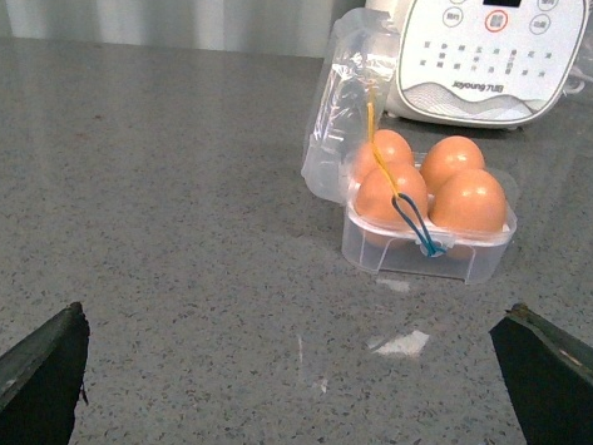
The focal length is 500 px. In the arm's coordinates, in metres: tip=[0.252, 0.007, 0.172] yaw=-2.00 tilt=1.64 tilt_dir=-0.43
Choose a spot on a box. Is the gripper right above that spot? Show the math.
Box: pixel (426, 251)
Where the gripper would land: below the picture
Gap right in the picture: about 0.098 m
Gap up in the picture: about 0.170 m
Picture right, in the arm's axes = (cos(yaw), sin(yaw)) = (cos(-2.00), sin(-2.00)) = (-0.416, -0.909)
Picture up, in the arm's axes = (-sin(yaw), cos(yaw)) = (0.909, -0.416)
Move = gap right * picture right + gap up * picture up = 0.098 * (-0.416, -0.909) + 0.170 * (0.909, -0.416) = (0.114, -0.160) m
Target = tip + move = (0.252, 0.007) + (0.114, -0.160) = (0.366, -0.153) m
Length of the move = sqrt(0.114^2 + (-0.160)^2) = 0.196 m
Lined up (within 0.02 m)? 0.196 >= 0.02, so no
